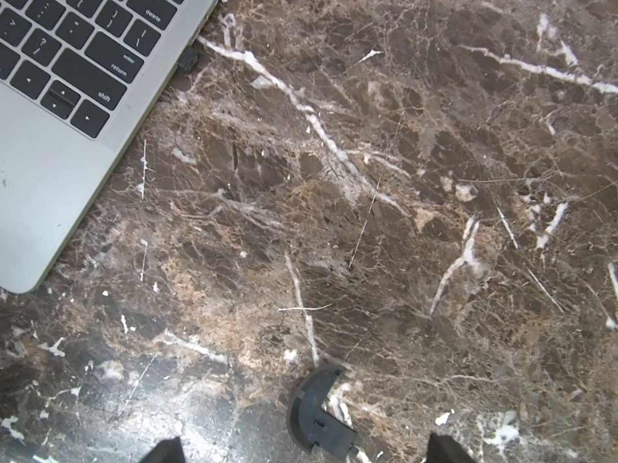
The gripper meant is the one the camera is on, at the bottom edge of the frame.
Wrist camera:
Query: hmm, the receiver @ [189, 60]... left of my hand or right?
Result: Left.
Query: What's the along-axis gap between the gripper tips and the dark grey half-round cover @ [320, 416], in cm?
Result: 8.6 cm.
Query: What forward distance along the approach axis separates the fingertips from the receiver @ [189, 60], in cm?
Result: 16.7 cm.
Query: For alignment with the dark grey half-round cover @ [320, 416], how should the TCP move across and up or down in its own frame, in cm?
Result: 0.8 cm right, then 8.4 cm down.
